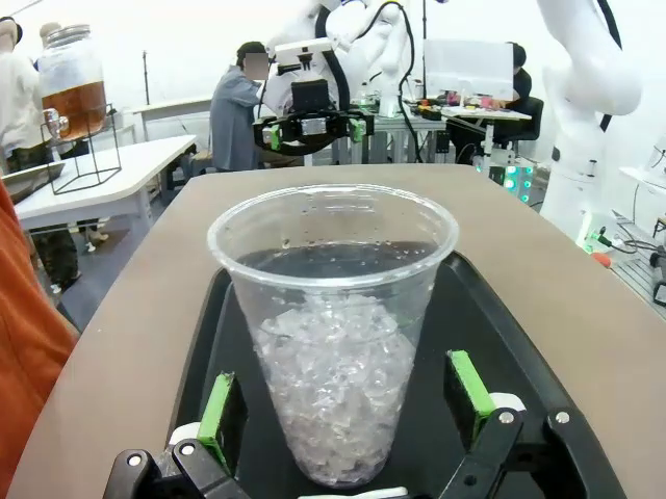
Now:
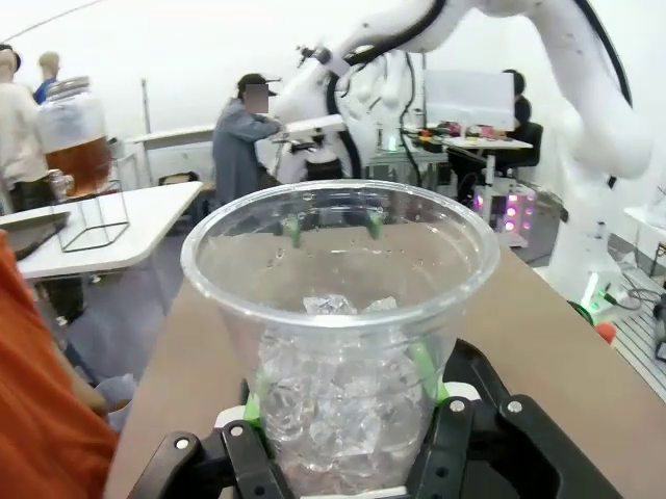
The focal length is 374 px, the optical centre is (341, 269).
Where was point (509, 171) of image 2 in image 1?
[508, 144]
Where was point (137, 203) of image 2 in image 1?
[130, 153]
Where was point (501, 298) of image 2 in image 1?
[489, 222]
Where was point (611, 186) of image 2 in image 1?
[604, 129]
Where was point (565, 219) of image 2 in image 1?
[557, 159]
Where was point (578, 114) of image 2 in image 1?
[566, 52]
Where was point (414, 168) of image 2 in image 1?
[413, 136]
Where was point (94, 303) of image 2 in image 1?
[88, 271]
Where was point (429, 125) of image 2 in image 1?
[428, 96]
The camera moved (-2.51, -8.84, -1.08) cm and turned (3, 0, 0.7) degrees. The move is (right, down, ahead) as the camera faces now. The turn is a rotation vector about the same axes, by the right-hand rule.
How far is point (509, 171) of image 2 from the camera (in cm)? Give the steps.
Same point in image 1: (508, 144)
Lens distortion: too large to triangulate
Estimated depth ≈ 255.9 cm
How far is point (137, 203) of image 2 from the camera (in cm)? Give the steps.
Same point in image 1: (130, 153)
Lens distortion: too large to triangulate
Estimated depth ≈ 98.9 cm
